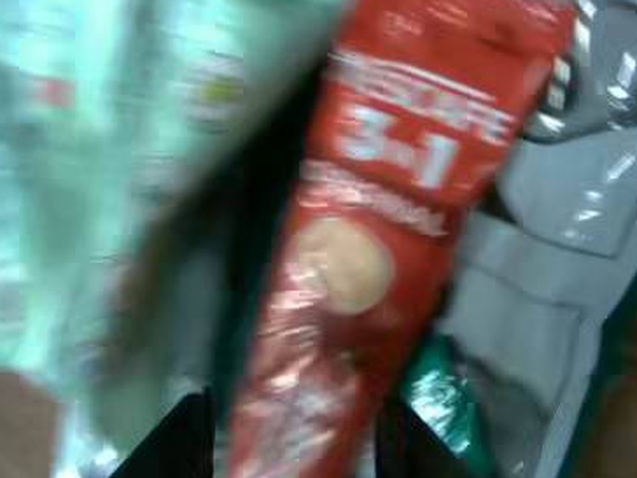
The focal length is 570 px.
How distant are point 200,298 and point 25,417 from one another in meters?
0.136

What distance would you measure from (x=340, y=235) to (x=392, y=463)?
0.117 feet

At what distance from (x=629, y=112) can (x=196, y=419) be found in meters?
0.075

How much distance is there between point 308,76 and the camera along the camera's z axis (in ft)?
0.321

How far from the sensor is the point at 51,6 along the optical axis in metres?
0.100

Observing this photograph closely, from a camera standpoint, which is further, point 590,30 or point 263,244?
point 263,244

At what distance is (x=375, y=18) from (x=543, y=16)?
24mm

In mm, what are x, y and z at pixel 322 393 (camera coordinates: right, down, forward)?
(1, 28, 105)

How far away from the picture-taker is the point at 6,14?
0.343 feet

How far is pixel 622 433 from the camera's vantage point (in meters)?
0.105

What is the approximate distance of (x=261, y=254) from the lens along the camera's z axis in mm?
114

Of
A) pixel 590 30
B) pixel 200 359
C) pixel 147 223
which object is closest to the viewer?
pixel 590 30

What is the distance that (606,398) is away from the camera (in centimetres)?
10.5

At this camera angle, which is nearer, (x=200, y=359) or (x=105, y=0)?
(x=105, y=0)

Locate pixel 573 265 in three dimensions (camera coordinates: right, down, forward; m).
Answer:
(0.038, 0.004, 0.088)

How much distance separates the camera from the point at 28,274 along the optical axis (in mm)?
112

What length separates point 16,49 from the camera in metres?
0.105

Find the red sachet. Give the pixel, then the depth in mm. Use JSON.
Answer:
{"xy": [387, 198], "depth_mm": 91}
